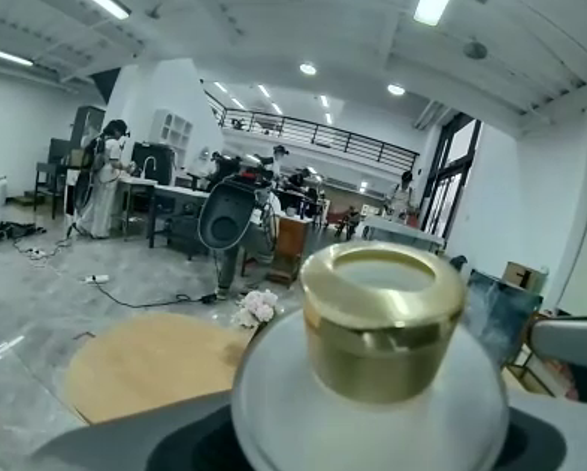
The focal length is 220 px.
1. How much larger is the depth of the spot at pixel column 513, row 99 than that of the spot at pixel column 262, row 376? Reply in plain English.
The spot at pixel column 513, row 99 sits 148cm further back.
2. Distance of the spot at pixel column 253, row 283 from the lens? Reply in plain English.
Maybe 224cm.
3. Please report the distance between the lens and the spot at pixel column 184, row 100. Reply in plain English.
Its depth is about 447cm.
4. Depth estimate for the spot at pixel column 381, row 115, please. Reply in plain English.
I'd estimate 578cm.
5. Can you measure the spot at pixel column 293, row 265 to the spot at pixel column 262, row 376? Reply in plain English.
The distance is about 234cm.
